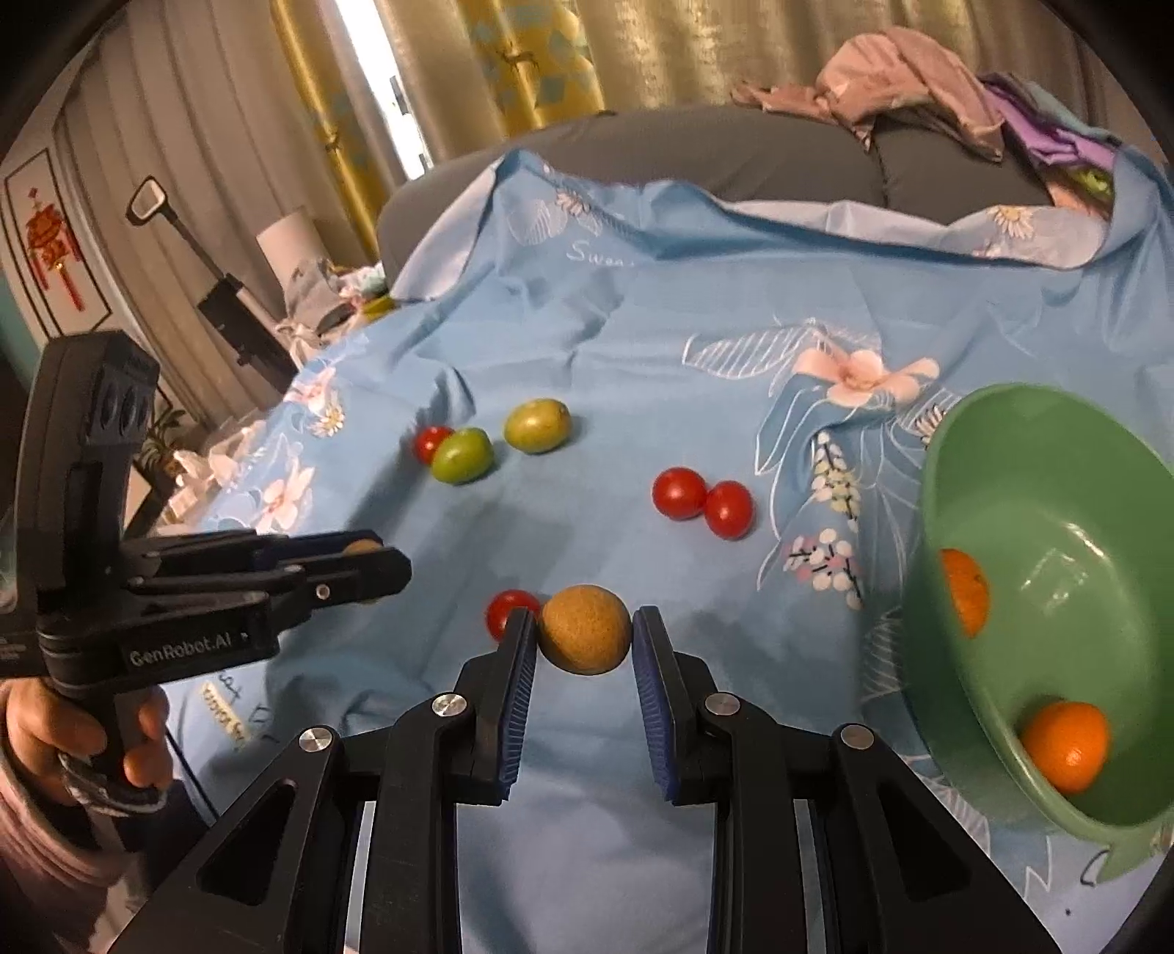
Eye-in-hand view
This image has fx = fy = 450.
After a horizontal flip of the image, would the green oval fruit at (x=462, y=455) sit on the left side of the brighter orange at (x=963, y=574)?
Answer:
no
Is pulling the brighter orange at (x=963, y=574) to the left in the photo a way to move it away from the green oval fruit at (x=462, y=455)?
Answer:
no
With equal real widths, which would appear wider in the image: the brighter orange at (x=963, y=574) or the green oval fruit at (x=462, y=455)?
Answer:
the brighter orange
